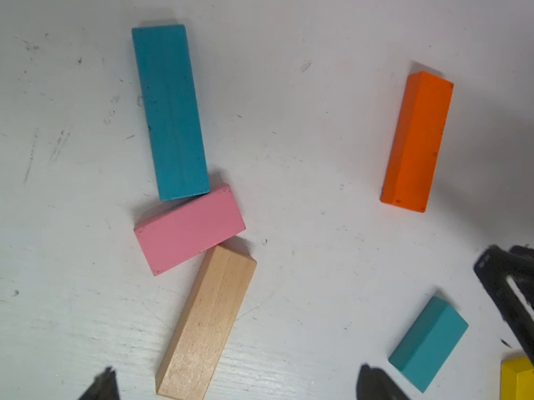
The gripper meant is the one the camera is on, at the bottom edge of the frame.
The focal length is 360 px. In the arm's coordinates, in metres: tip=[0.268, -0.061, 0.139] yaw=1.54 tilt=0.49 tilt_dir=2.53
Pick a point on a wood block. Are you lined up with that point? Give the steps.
Wood block: pixel (213, 301)
Where the gripper would land: (190, 265)
Gap right in the image ≈ 0.015 m
Gap up in the image ≈ -0.023 m
Image right, in the arm's axes = (cos(yaw), sin(yaw)) = (cos(1.54), sin(1.54)) = (0.031, 1.000)
Image up, in the arm's axes = (-sin(yaw), cos(yaw)) = (-1.000, 0.031)
Move = gap right × image right + gap up × image up = 0.015 × (0.031, 1.000) + (-0.023) × (-1.000, 0.031) = (0.023, 0.014) m
New position = tip + move = (0.268, -0.061) + (0.023, 0.014) = (0.291, -0.047) m
Length of the move = √(0.023² + 0.014²) = 0.027 m
Lined up (within 0.02 m)? 0.027 ≥ 0.02, so no
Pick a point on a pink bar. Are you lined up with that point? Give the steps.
Pink bar: pixel (182, 233)
Where the gripper would land: (190, 265)
Gap right in the image ≈ -0.004 m
Gap up in the image ≈ 0.018 m
Image right, in the arm's axes = (cos(yaw), sin(yaw)) = (cos(1.54), sin(1.54)) = (0.031, 1.000)
Image up, in the arm's axes = (-sin(yaw), cos(yaw)) = (-1.000, 0.031)
Move = gap right × image right + gap up × image up = -0.004 × (0.031, 1.000) + 0.018 × (-1.000, 0.031) = (-0.018, -0.003) m
New position = tip + move = (0.268, -0.061) + (-0.018, -0.003) = (0.250, -0.064) m
Length of the move = √((-0.018)² + (-0.003)²) = 0.018 m
Lined up (within 0.02 m)? 0.018 < 0.02, so yes
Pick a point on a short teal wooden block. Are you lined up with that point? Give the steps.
Short teal wooden block: pixel (432, 337)
Where the gripper would land: (190, 265)
Gap right in the image ≈ 0.179 m
Gap up in the image ≈ -0.066 m
Image right, in the arm's axes = (cos(yaw), sin(yaw)) = (cos(1.54), sin(1.54)) = (0.031, 1.000)
Image up, in the arm's axes = (-sin(yaw), cos(yaw)) = (-1.000, 0.031)
Move = gap right × image right + gap up × image up = 0.179 × (0.031, 1.000) + (-0.066) × (-1.000, 0.031) = (0.072, 0.177) m
New position = tip + move = (0.268, -0.061) + (0.072, 0.177) = (0.340, 0.116) m
Length of the move = √(0.072² + 0.177²) = 0.191 m
Lined up (within 0.02 m)? 0.191 ≥ 0.02, so no
